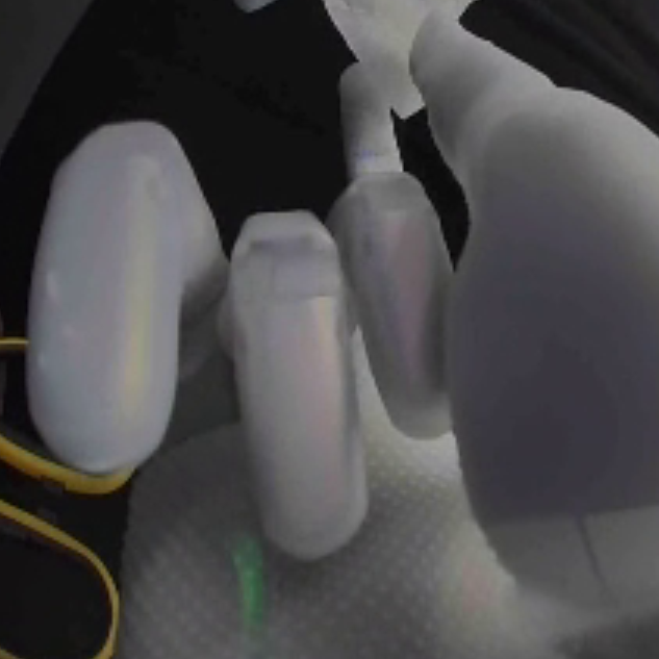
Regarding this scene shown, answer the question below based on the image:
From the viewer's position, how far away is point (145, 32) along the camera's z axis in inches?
23.72

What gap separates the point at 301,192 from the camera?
0.620 metres

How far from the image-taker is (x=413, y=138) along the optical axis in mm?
683

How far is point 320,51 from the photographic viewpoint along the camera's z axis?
661mm

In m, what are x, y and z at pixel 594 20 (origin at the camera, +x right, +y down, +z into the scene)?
(0.713, -0.672, 0.847)

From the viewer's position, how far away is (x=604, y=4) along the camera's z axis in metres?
0.869

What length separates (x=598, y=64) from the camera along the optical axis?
2.688 ft

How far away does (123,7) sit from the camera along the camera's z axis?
1.968 ft

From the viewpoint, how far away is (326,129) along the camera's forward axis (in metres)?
0.642

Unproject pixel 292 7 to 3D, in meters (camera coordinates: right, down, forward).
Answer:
(-0.092, -0.442, 0.662)

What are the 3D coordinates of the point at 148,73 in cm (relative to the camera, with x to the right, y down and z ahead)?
(-30.2, -28.9, 59.5)

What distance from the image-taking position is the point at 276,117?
628mm
